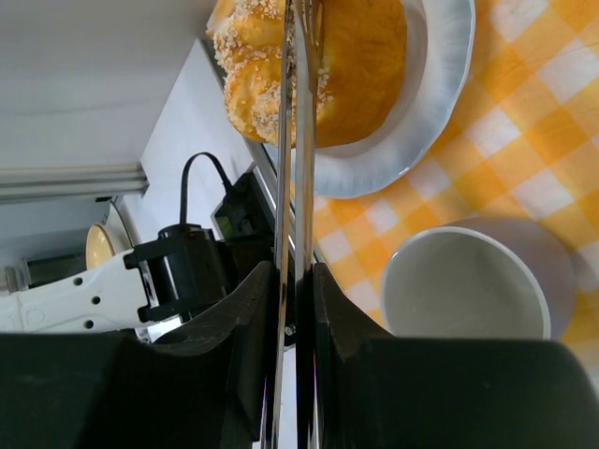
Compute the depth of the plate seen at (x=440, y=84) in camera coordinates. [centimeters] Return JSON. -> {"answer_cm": 23.0}
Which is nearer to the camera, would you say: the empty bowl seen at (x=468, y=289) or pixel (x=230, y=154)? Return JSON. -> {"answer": "empty bowl seen at (x=468, y=289)"}
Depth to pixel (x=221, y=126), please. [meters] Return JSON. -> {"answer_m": 0.455}
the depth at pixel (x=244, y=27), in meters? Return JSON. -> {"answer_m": 0.224}
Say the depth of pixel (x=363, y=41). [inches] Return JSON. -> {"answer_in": 8.5}
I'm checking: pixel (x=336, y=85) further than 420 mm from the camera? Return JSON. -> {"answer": false}
